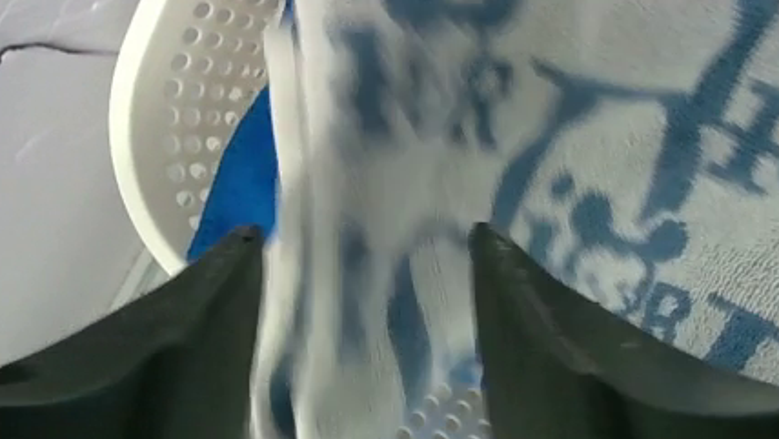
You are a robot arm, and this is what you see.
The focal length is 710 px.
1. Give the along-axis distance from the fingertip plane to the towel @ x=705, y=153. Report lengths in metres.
About 0.046 m, forward only.
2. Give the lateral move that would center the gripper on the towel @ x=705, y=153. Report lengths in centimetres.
Something like 9.5 cm to the right.
